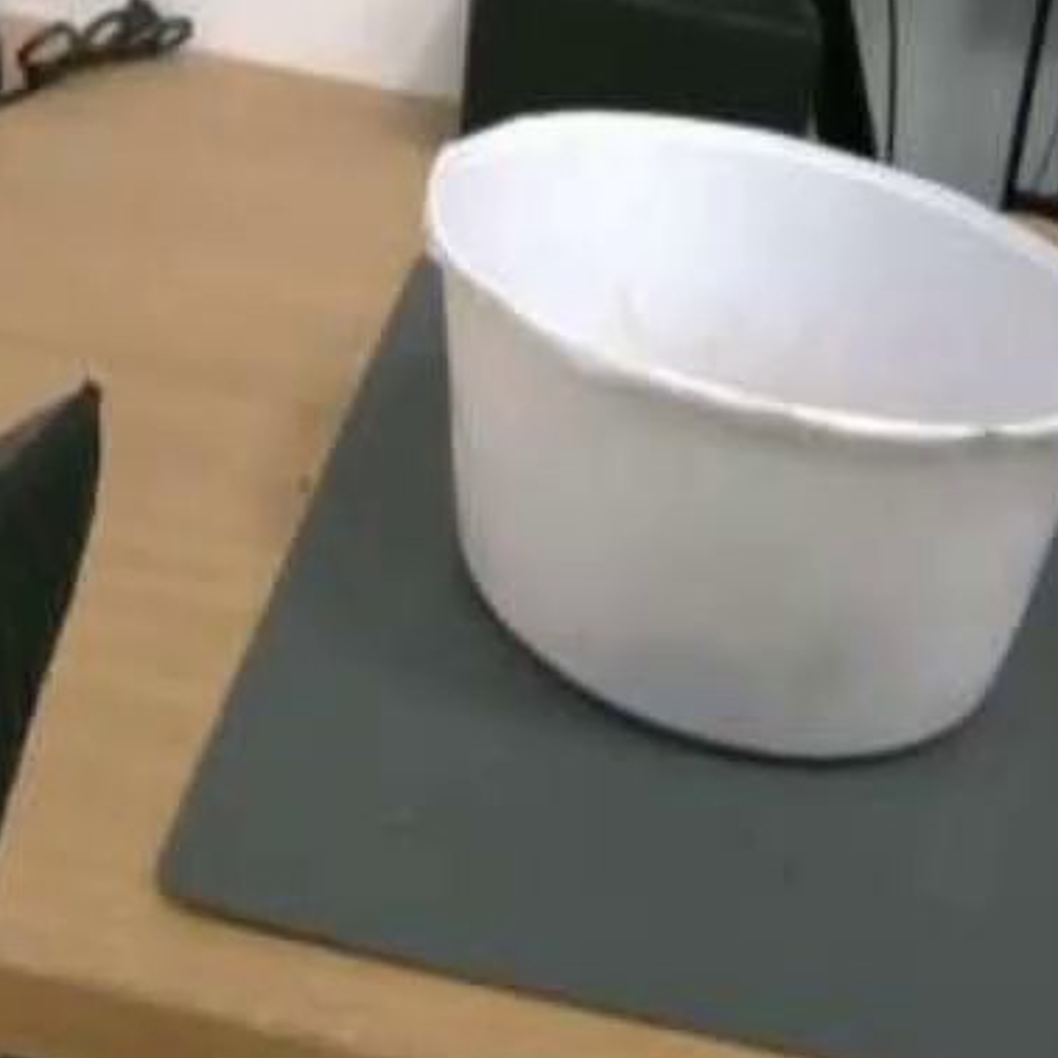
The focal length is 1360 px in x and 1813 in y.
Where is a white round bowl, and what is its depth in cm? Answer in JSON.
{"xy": [782, 340], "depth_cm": 54.2}
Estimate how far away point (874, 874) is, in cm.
36.8
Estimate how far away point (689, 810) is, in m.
0.380
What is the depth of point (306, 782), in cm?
37.2
